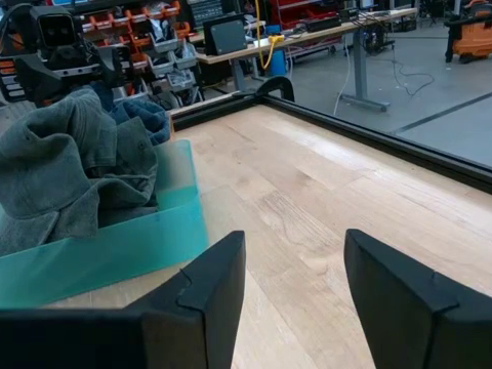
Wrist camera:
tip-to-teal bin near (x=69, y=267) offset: left by 19.1 centimeters, then down by 12.4 centimeters, then forward by 16.5 centimeters
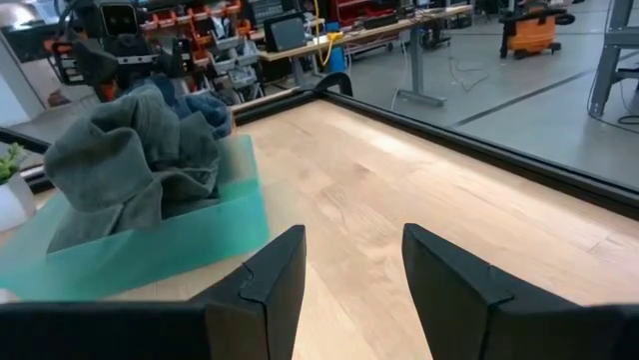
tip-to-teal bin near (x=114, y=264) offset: left by 20.9 centimeters, then down by 12.5 centimeters, then forward by 16.0 centimeters
